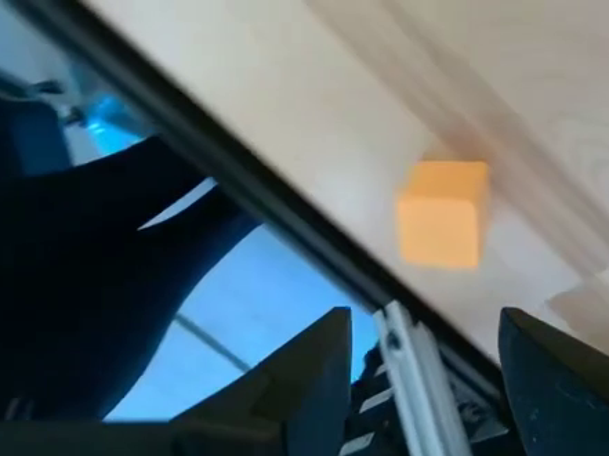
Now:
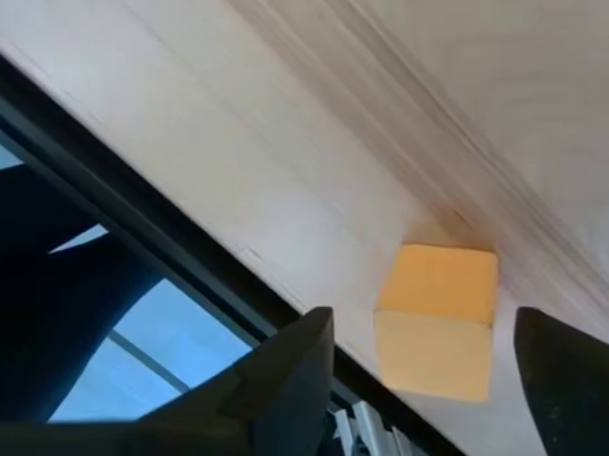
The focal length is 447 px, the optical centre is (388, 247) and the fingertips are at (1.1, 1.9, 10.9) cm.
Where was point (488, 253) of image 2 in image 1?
[481, 162]
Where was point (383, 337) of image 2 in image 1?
[400, 219]
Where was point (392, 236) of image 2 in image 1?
[410, 157]
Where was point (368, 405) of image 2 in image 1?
[398, 303]
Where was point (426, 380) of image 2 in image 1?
[430, 255]
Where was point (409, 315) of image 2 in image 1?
[418, 199]
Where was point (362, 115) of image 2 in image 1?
[383, 62]
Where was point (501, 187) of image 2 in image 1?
[488, 109]
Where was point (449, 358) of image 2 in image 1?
[448, 231]
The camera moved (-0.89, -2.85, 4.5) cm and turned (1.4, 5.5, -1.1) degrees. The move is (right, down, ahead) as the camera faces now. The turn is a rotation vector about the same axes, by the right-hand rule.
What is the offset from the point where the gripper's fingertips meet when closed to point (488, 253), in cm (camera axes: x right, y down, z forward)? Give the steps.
Match in image 1: (481, 162)
Lens distortion: small
Without the rotation = (481, 162) rotated by (-1.4, -5.5, 1.1) degrees = (438, 176)
Shift in y = 176 - 253 = -77 px
Pixels from centre = 176 - 247 = -71 px
Depth = (focal length · move down - pixels from centre · move ahead) / shift = (447 · (-2.85) - (-71) · 4.5) / (-77) = (-1273.95 - (-319.5)) / (-77) = -954.45 / (-77) = 12.4 cm
Right of the camera = (x - centre x) · depth / focal length = (488 - 388) · 12.4 / 447 = 2.8 cm
Down from the camera = (y - centre y) · depth / focal length = (253 - 247) · 12.4 / 447 = 0.2 cm
Offset = (right, down, depth) - fingertips = (2.8, 0.2, 12.4) - (1.1, 1.9, 10.9) = (1.7, -1.7, 1.5) cm
Between the fingers? no
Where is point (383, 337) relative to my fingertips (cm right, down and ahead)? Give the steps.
Match in image 1: (400, 219)
Lens distortion: small
Without the rotation = (400, 219) rotated by (-1.4, -5.5, 1.1) degrees = (357, 230)
Shift in y = 230 - 337 = -107 px
Pixels from centre = 230 - 247 = -17 px
Depth = (focal length · move down - pixels from centre · move ahead) / shift = (447 · (-2.85) - (-17) · 4.5) / (-107) = (-1273.95 - (-76.5)) / (-107) = -1197.45 / (-107) = 11.2 cm
Right of the camera = (x - centre x) · depth / focal length = (383 - 388) · 11.2 / 447 = -0.1 cm
Down from the camera = (y - centre y) · depth / focal length = (337 - 247) · 11.2 / 447 = 2.3 cm
Offset = (right, down, depth) - fingertips = (-0.1, 2.3, 11.2) - (1.1, 1.9, 10.9) = (-1.2, 0.4, 0.3) cm
Between the fingers? yes
